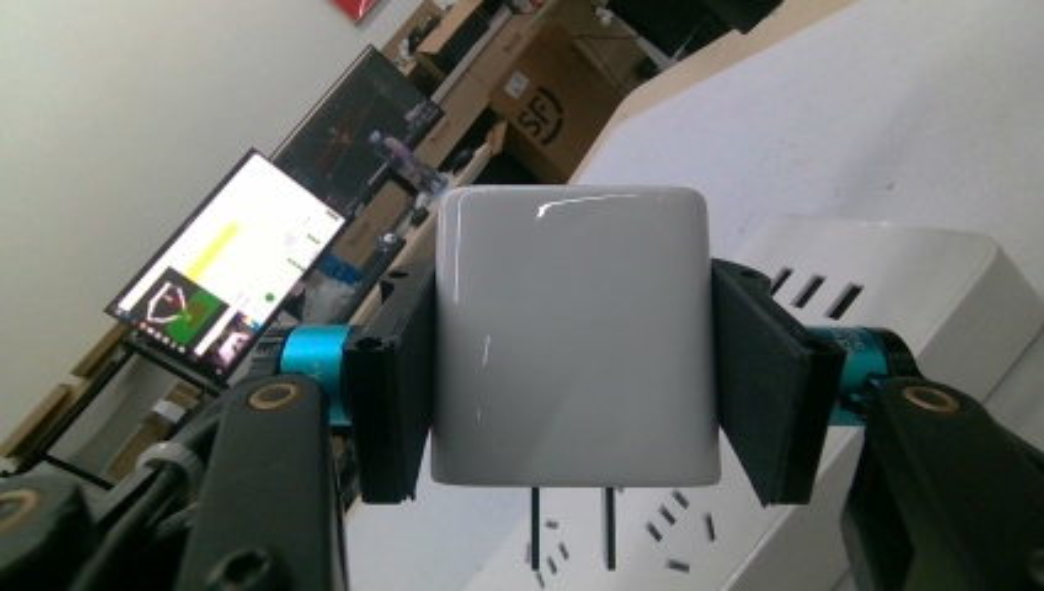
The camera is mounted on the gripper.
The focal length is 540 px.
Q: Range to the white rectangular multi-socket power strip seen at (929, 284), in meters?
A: The white rectangular multi-socket power strip seen at (929, 284) sits about 0.139 meters away.
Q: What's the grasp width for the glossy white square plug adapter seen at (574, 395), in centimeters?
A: The glossy white square plug adapter seen at (574, 395): about 4.0 centimeters.
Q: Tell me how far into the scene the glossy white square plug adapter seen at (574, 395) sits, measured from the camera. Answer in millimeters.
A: Maybe 76 millimeters.
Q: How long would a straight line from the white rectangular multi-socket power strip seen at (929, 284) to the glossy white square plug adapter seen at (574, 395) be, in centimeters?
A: About 11.9 centimeters.
